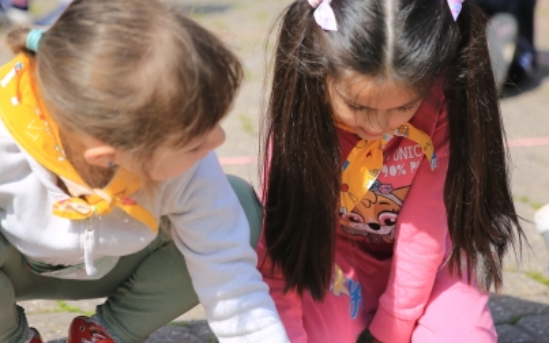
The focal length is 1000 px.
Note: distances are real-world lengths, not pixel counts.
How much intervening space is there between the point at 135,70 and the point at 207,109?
0.45 feet

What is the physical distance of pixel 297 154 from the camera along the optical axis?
2.08 m

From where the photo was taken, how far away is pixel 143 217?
183cm

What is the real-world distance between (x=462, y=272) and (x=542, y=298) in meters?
0.56

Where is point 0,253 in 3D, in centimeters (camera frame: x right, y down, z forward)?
(-51, 15, 190)

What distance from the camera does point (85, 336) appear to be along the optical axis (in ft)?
6.96

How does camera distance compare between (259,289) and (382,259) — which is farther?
(382,259)

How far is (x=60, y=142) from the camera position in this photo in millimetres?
1789

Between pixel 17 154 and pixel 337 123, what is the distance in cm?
68

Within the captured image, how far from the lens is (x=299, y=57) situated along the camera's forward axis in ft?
6.65

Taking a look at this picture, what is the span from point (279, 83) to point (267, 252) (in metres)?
0.38

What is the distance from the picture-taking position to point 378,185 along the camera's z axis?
2.25 metres

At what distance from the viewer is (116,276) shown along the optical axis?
84.0 inches

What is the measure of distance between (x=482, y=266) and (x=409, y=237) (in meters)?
0.19

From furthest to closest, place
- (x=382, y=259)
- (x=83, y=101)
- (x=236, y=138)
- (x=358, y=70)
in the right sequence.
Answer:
(x=236, y=138), (x=382, y=259), (x=358, y=70), (x=83, y=101)

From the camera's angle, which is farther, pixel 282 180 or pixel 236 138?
pixel 236 138

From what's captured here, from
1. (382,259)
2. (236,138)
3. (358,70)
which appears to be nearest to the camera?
(358,70)

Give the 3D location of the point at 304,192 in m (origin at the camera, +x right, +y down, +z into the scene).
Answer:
(0.06, 0.04, 2.10)

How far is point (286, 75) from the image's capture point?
2.05 metres

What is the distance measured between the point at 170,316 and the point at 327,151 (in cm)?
48

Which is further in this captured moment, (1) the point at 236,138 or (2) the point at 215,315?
(1) the point at 236,138

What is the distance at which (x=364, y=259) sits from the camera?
2426 mm

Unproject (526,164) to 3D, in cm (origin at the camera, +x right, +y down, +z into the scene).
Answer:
(96, -3, 377)
